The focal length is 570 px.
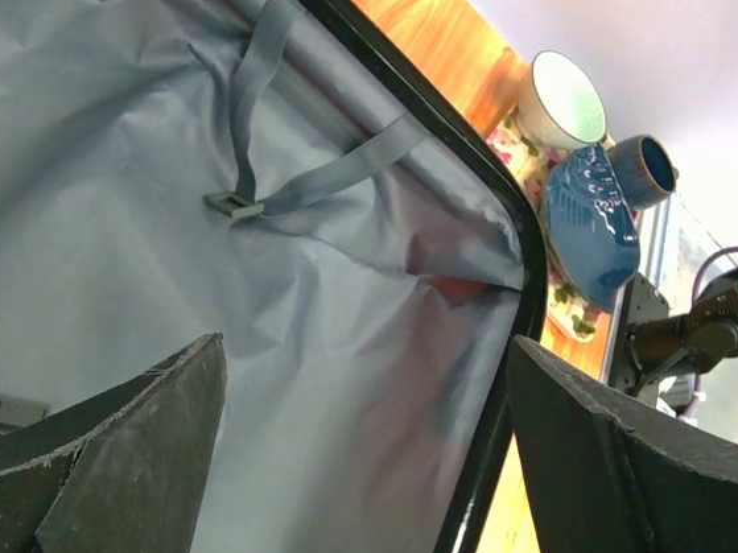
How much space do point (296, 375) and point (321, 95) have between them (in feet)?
0.63

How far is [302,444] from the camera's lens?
1.217 feet

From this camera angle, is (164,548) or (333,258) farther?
(333,258)

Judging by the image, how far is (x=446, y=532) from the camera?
303mm

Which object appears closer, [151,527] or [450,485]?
[151,527]

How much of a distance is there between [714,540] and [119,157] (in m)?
0.35

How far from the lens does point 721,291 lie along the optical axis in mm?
527

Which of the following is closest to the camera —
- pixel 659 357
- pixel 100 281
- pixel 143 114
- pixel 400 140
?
pixel 100 281

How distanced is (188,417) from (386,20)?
1.754 feet

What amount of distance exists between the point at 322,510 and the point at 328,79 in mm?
282

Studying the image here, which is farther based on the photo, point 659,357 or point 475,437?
point 659,357

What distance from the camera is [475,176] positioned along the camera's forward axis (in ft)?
1.36

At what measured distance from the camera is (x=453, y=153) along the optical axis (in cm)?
40.8

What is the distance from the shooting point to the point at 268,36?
1.226 feet

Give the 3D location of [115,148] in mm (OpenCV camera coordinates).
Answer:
(-150, -76, 338)

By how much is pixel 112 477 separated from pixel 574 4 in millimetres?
742

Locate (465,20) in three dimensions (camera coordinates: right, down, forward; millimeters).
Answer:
(109, -291, 646)

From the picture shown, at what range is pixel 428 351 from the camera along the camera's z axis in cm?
40.2

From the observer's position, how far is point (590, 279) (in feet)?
1.94

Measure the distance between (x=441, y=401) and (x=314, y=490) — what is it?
0.324ft

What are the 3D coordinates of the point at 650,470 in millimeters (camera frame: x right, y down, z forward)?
(37, 26, 75)

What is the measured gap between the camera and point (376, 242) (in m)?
0.44

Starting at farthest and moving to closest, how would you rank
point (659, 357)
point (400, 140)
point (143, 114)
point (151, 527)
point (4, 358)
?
1. point (659, 357)
2. point (400, 140)
3. point (143, 114)
4. point (4, 358)
5. point (151, 527)
